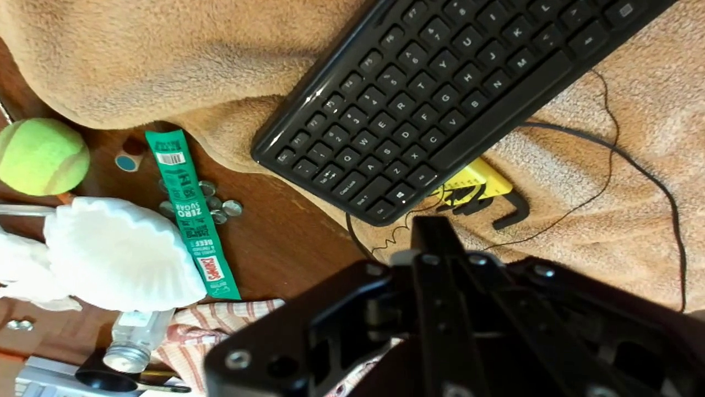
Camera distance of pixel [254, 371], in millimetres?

About 83 mm

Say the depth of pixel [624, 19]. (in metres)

About 0.242 m

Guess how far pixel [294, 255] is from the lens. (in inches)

About 18.1 in

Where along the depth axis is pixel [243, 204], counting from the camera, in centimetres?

About 40.7 cm

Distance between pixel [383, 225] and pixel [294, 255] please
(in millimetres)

About 144 mm

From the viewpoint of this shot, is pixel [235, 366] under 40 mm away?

Nope

